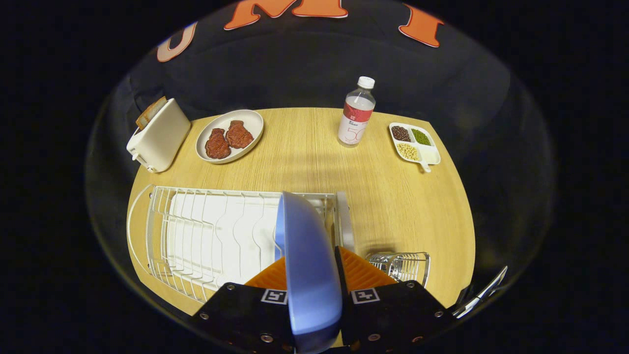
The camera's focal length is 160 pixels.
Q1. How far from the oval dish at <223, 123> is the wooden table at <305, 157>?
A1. 27.1cm.

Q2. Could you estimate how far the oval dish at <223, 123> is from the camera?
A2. 36.5cm.

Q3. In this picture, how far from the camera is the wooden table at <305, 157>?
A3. 34.0cm.

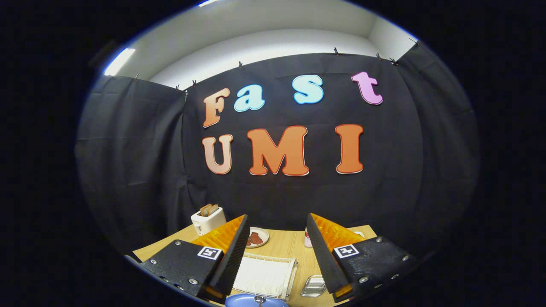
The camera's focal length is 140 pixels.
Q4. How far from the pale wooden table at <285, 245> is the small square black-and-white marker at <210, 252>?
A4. 62.6cm.

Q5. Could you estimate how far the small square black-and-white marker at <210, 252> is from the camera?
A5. 6.2cm.

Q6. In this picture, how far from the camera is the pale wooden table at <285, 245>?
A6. 53.9cm.

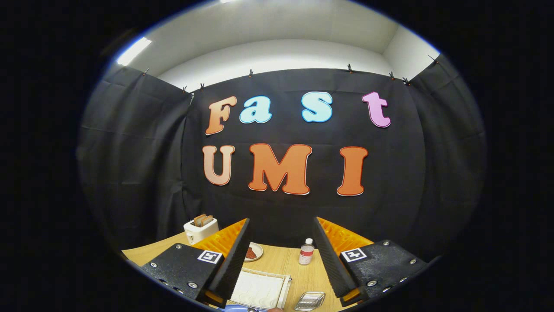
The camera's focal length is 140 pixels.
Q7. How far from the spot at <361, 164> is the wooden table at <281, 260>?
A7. 67.6cm.

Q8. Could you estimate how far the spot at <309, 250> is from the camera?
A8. 45.2cm.

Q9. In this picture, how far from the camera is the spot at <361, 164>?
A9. 65.3cm.

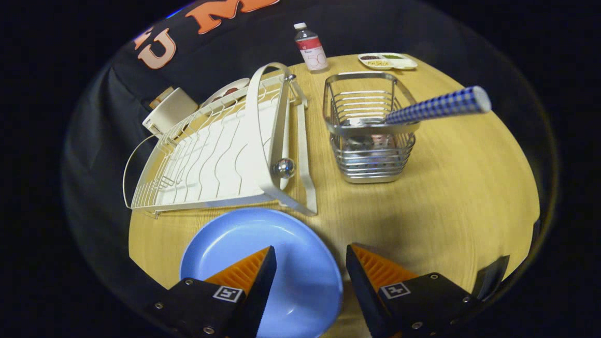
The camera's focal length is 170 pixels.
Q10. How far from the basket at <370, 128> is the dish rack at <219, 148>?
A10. 28.7cm.

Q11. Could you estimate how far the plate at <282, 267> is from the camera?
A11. 14.1cm.

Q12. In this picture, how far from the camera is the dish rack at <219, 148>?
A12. 30.0cm.

